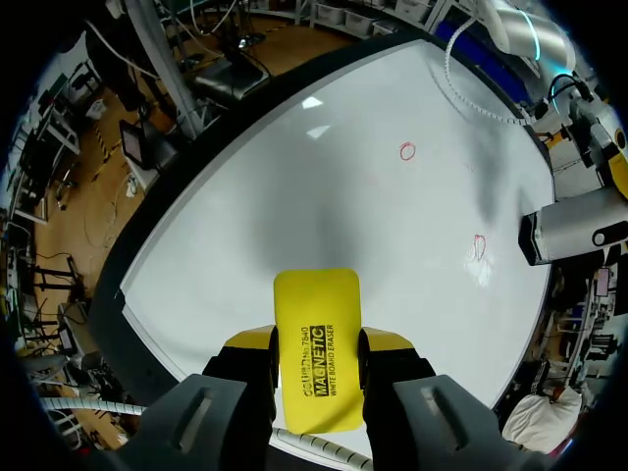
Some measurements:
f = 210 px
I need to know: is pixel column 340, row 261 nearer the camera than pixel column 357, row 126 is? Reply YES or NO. YES
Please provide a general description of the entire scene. A gripper with dark fingers holds a yellow magnetic whiteboard eraser in front of a large white board bearing two small red marks. Robotic equipment is visible on the right side of the view. The surrounding room contains cables, shelving and assorted equipment.
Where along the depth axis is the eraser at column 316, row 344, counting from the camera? 0.094 m
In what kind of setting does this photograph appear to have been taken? The photograph appears to have been taken in a cluttered workshop or robotics laboratory.
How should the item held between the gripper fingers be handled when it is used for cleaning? It should be held firmly by its sides and its wiping face should be pressed evenly against the surface.
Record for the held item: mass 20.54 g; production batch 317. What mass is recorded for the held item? The recorded mass of the held item is 20.54 g.
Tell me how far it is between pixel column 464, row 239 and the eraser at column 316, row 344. 0.224 m
